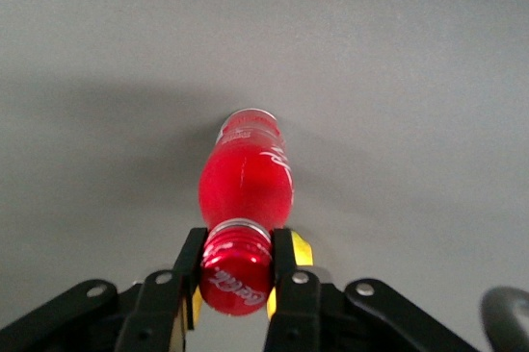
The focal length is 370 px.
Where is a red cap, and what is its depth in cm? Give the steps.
Position in the image: (236, 283)
Opposite edges: (236, 219), (236, 314)
Size in the image = 314 - 219 = 95 px
Physical size ≈ 3.1 cm
Distance from the camera = focal length · physical size / size in the image = 370 · 3.1 / 95 = 12.1 cm
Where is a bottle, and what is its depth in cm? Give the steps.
Position in the image: (247, 182)
Opposite edges: (201, 212), (289, 212)
Size in the image = 289 - 201 = 88 px
Physical size ≈ 4.0 cm
Distance from the camera = focal length · physical size / size in the image = 370 · 4.0 / 88 = 16.8 cm
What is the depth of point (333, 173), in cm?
29.9
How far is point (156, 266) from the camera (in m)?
0.316
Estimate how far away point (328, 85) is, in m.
0.283
